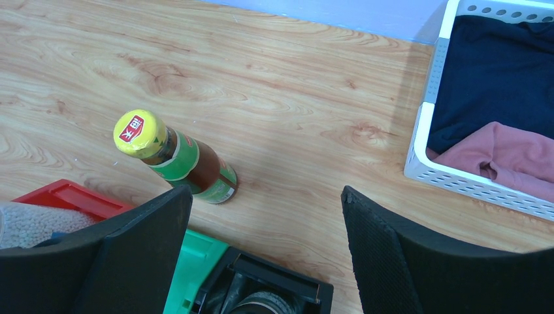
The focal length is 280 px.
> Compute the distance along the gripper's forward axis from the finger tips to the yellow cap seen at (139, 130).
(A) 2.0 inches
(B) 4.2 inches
(A) 2.0 inches
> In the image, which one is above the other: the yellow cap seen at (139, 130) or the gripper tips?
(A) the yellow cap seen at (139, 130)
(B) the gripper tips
(A) the yellow cap seen at (139, 130)
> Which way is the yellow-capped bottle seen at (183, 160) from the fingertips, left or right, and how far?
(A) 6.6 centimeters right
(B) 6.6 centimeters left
(B) 6.6 centimeters left
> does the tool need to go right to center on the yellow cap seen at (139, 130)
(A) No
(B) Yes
(A) No
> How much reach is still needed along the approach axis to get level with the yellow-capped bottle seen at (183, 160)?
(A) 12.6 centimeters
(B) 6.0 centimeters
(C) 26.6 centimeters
(B) 6.0 centimeters
